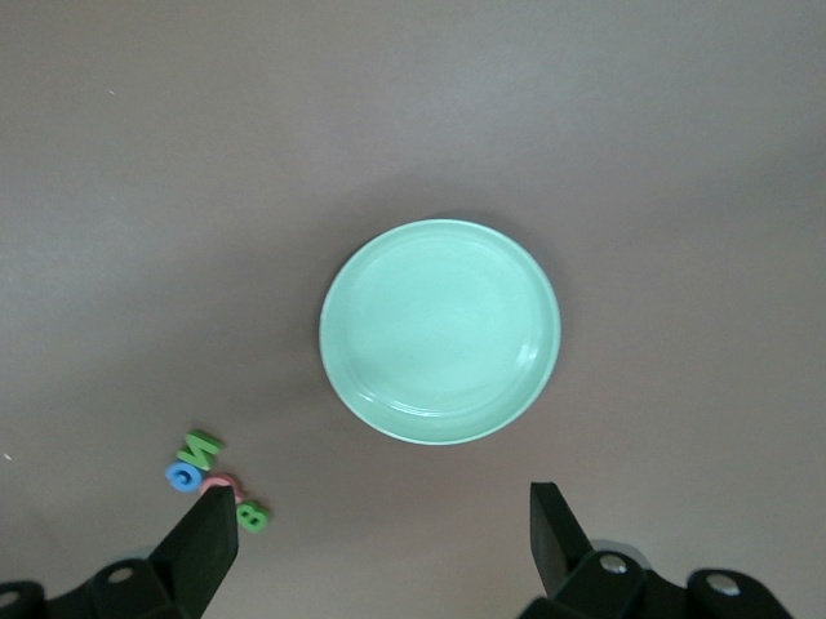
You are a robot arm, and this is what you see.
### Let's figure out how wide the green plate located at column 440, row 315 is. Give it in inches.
Around 7.8 in.

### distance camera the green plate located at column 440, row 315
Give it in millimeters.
Around 433 mm.

